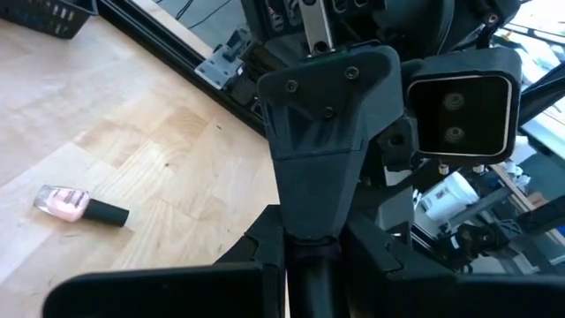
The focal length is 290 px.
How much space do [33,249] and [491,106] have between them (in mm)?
288

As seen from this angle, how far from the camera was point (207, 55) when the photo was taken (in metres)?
0.56

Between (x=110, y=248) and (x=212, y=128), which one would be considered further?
(x=212, y=128)

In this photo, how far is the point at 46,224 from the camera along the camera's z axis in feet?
0.68

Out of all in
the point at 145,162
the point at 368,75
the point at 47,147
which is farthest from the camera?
the point at 145,162

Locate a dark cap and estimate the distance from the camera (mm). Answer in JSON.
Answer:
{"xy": [308, 269], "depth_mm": 77}

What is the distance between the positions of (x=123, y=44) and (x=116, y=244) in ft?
1.04

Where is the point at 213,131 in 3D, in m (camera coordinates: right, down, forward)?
(-0.106, -0.046, 0.425)

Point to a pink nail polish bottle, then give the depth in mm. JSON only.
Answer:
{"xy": [66, 204], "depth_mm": 212}

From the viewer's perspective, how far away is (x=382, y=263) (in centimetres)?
6.2

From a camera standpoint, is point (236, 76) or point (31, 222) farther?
point (236, 76)

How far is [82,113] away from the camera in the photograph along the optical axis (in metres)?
0.29

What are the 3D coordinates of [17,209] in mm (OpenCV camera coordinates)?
(-192, 34, 203)

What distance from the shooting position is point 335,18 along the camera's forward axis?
0.395 ft

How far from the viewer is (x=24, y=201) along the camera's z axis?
0.21m

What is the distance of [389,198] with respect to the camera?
13.2 cm

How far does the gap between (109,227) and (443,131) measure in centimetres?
25.5

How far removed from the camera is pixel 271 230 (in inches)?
3.11

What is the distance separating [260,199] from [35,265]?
0.801 ft
